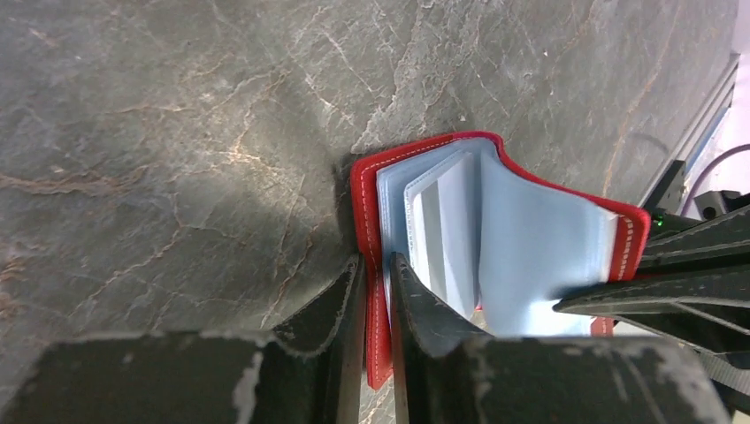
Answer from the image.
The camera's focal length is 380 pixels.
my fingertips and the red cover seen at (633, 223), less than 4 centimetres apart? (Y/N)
N
